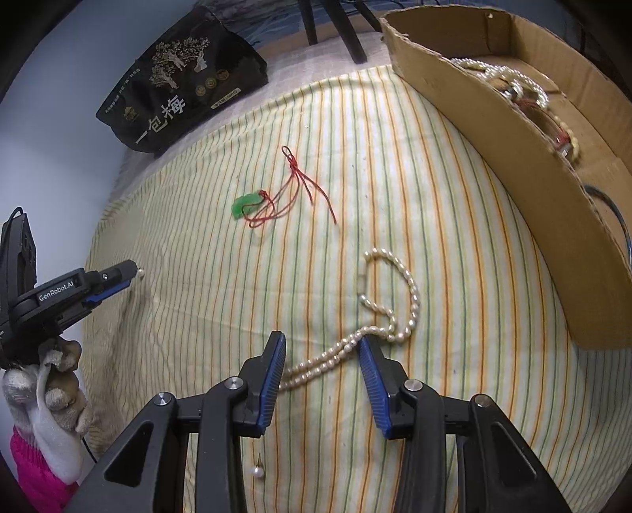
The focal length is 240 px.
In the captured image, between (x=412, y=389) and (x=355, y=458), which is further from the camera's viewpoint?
(x=355, y=458)

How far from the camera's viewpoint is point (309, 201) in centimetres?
15.2

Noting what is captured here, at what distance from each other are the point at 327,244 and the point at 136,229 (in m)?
0.273

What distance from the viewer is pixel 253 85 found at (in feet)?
0.775

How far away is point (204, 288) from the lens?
0.171 meters

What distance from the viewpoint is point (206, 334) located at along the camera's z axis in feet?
0.527

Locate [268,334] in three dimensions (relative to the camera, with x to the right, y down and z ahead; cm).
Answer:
(-2.9, 3.6, 14.0)

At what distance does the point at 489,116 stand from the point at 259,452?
0.230 m

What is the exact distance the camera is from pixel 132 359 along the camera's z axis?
19.7 cm

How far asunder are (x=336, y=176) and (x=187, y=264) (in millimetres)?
140

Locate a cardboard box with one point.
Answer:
[514,158]

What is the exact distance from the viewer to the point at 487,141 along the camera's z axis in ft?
0.304

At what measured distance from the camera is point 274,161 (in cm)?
17.5

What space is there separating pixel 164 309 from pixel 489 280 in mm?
243

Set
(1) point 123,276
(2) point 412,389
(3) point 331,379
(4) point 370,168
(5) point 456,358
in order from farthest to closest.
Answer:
(1) point 123,276
(4) point 370,168
(3) point 331,379
(5) point 456,358
(2) point 412,389

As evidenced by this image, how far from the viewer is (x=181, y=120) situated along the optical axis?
25.4 cm

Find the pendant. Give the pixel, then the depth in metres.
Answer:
[245, 205], 0.175 metres

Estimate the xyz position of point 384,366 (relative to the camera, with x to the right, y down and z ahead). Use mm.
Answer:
(25, 34, 84)

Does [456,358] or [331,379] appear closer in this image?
[456,358]

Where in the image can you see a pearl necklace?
(391, 312)
